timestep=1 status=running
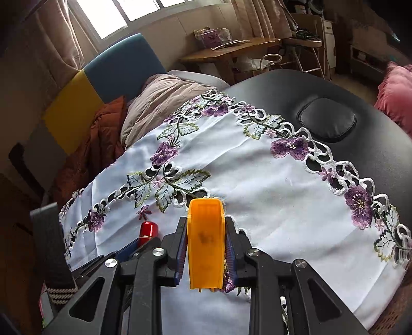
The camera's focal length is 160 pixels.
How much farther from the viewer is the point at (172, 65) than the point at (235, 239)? 80.5 cm
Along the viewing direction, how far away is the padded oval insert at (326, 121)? 21.8 cm
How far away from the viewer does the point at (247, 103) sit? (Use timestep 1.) 31.0 cm
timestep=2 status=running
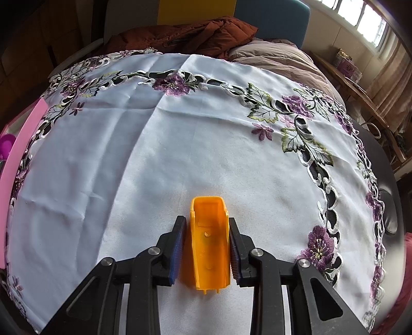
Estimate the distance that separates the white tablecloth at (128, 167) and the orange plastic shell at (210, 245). 9.8 cm
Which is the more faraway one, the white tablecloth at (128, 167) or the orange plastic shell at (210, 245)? The white tablecloth
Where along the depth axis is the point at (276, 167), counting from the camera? 15.8 cm
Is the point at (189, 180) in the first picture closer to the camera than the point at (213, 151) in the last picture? No
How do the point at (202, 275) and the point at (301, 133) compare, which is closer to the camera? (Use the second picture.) The point at (202, 275)
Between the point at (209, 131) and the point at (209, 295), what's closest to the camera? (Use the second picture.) The point at (209, 295)
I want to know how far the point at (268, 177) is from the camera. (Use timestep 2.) 15.1 cm
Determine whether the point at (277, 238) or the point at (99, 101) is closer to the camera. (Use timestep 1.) The point at (277, 238)
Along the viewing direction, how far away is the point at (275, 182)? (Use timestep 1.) 19.3 cm
